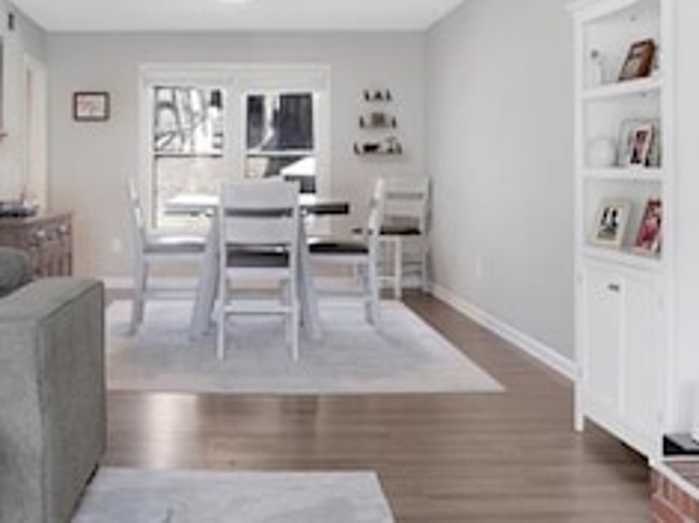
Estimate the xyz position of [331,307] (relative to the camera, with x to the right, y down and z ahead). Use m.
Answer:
(-0.17, 0.33, 6.83)

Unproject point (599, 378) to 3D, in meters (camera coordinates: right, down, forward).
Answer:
(0.93, 0.43, 3.56)

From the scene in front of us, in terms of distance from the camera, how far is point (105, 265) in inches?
306

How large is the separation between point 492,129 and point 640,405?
3.07 m

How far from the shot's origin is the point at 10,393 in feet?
7.47

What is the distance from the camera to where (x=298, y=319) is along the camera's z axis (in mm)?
5384

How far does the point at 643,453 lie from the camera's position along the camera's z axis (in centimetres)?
324

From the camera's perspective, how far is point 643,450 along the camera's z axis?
3.16m

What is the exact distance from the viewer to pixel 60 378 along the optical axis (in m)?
2.47

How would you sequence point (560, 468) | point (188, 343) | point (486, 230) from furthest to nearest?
point (486, 230) → point (188, 343) → point (560, 468)

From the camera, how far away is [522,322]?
548 centimetres

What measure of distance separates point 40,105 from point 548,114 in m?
4.50

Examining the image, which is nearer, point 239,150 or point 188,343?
point 188,343

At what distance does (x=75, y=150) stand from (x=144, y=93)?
0.80 meters

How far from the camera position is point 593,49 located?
3633 mm

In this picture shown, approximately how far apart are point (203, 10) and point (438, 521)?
5.01 metres

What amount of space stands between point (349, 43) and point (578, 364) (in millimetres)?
4847

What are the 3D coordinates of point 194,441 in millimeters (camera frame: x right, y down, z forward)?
(-616, 689, 3444)

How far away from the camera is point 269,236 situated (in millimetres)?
4967

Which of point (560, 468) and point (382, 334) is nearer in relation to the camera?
point (560, 468)

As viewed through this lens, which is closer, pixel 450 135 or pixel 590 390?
pixel 590 390

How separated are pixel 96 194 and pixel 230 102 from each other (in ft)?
4.88

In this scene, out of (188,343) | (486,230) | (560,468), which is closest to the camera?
(560,468)
